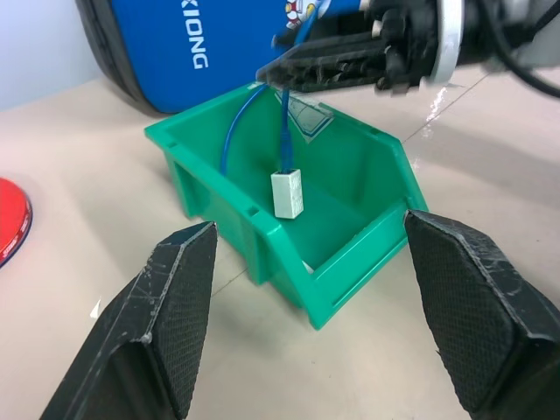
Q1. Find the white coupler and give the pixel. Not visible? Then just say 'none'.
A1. [287, 193]

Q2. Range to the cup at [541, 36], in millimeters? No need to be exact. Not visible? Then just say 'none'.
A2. none

